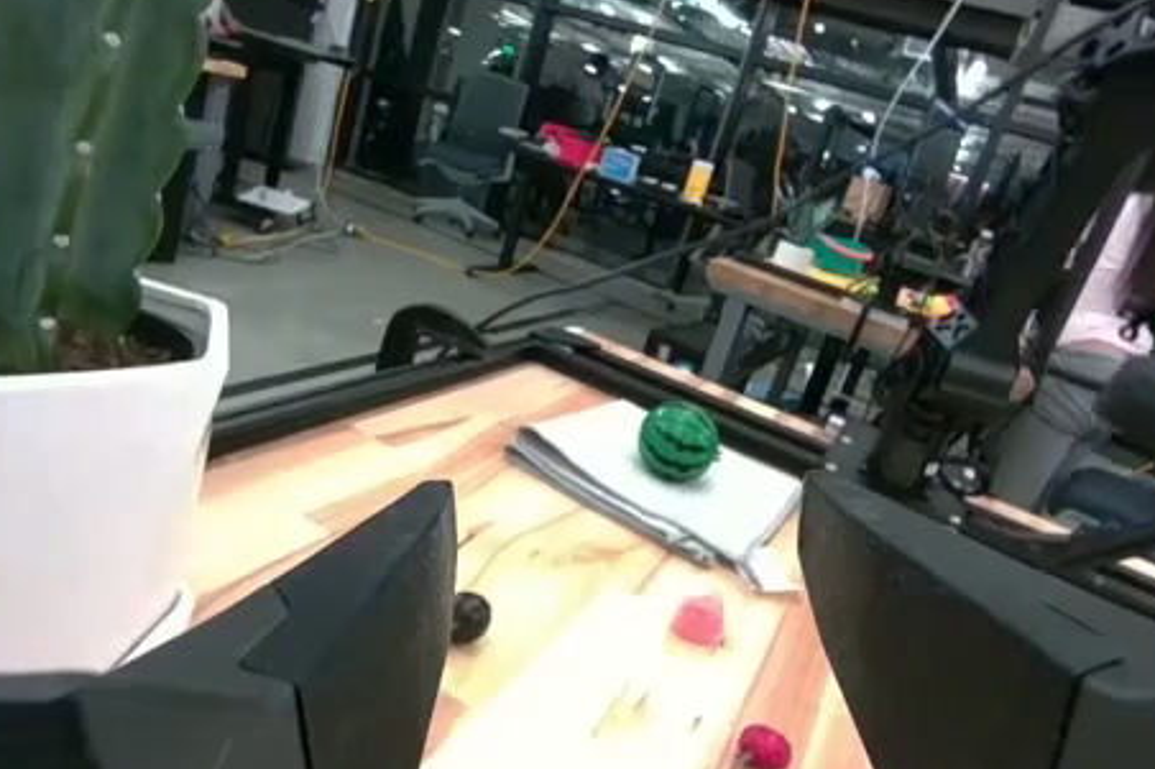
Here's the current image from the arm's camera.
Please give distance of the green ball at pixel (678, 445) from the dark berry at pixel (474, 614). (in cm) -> 26.8 cm.
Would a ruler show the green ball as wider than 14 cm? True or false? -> False.
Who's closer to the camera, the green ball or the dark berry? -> The dark berry.
